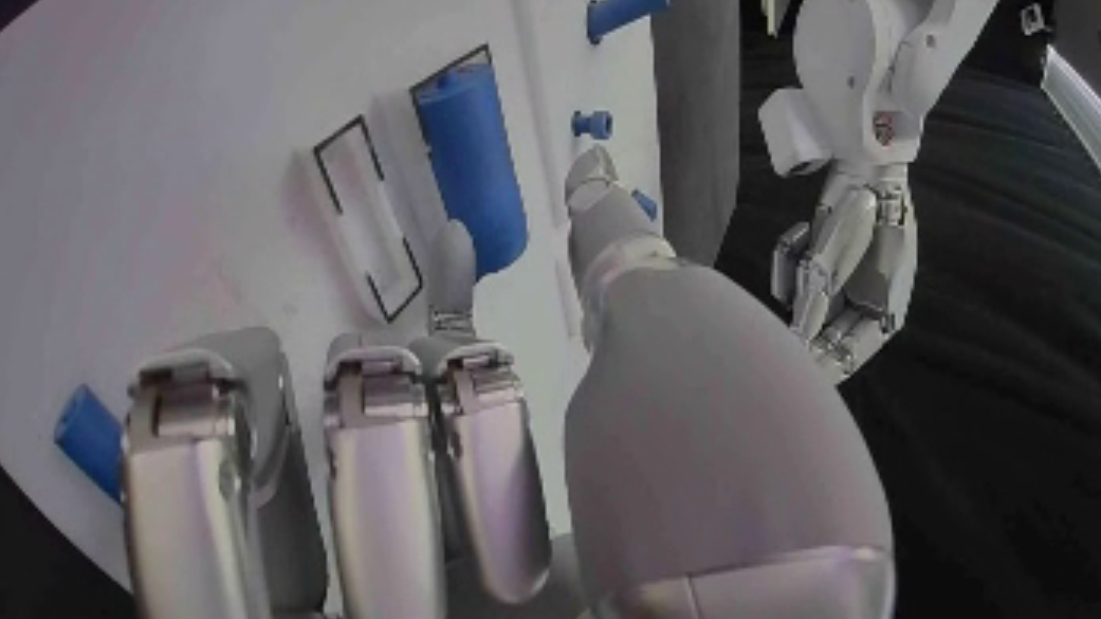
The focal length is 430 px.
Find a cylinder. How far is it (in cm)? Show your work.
Position in the image: (477, 157)
Edge pixels: (437, 174), (511, 156)
Apparent size = √((511 - 437)² + (174 - 156)²) = 76 px
Actual size ≈ 2.6 cm
Distance = focal length × actual size / apparent size = 430 × 2.6 / 76 = 14.7 cm
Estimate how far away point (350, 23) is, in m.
0.119
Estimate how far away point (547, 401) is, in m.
0.271
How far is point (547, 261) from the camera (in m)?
0.242
